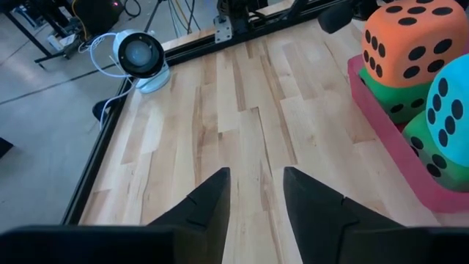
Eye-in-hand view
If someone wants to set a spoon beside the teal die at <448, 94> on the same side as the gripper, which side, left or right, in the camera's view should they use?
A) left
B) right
A) left
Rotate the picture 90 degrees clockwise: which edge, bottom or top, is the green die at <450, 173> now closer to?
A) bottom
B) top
A) bottom
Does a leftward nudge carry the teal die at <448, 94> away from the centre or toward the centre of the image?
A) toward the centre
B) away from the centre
A) toward the centre
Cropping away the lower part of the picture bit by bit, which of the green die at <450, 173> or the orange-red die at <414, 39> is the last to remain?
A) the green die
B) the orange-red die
B) the orange-red die
